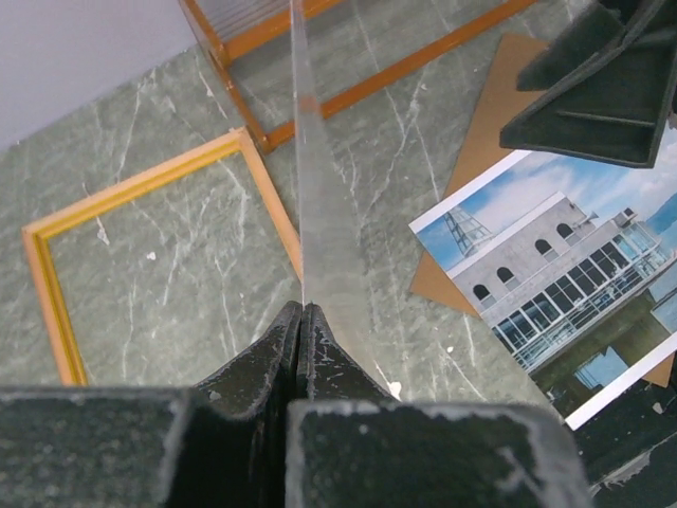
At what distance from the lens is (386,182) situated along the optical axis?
609mm

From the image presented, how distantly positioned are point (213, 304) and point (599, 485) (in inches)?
19.10

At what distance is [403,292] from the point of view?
1.864 feet

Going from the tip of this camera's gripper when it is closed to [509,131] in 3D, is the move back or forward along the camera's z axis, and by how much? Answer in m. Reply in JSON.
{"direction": "forward", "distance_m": 0.125}

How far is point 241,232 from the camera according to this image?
60.1 cm

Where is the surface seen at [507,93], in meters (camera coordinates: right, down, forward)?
(0.231, -0.220, 0.633)

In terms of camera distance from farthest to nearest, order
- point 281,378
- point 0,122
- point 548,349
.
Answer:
point 0,122, point 548,349, point 281,378

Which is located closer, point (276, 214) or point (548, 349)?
point (548, 349)

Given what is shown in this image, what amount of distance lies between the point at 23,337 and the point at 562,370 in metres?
0.670

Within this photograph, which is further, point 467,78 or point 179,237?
point 467,78

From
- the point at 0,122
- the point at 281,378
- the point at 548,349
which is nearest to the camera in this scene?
the point at 281,378

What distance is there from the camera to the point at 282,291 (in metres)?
0.576

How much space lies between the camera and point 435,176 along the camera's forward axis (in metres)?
0.608

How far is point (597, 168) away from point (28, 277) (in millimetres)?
765

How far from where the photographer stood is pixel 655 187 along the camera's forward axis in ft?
1.915

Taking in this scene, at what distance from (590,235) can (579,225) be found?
18 millimetres

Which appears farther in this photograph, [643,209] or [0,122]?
[0,122]

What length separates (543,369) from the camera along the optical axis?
0.530m

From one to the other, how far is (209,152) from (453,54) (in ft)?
1.222

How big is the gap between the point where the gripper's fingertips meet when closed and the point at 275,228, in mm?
459

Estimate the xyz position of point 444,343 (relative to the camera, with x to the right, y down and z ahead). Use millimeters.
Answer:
(126, 107, 549)

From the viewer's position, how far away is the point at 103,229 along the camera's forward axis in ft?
2.009

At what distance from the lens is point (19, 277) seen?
600 mm

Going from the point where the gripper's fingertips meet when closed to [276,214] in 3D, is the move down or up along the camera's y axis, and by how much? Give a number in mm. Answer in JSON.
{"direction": "up", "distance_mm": 70}

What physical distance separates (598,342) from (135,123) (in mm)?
675

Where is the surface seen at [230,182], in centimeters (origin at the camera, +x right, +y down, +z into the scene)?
(-14.9, -9.8, 62.1)

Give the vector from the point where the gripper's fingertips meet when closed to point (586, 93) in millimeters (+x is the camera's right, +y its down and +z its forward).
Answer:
(142, -103, 95)
